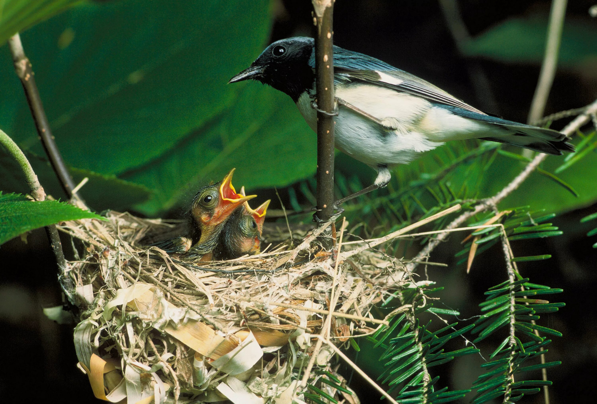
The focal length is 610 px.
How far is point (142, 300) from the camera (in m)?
0.195
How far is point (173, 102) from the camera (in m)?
0.270
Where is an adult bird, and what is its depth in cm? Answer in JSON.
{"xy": [386, 108], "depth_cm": 21.7}
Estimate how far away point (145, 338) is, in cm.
19.2
